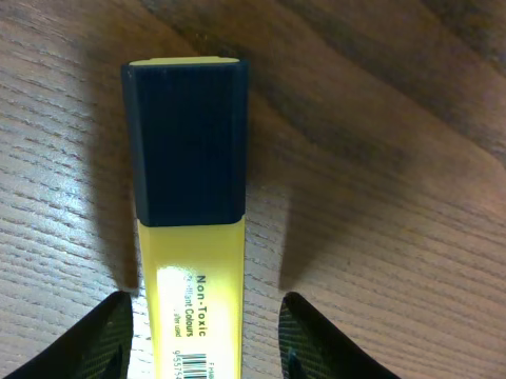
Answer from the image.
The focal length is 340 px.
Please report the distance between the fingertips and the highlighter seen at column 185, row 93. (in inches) 2.4
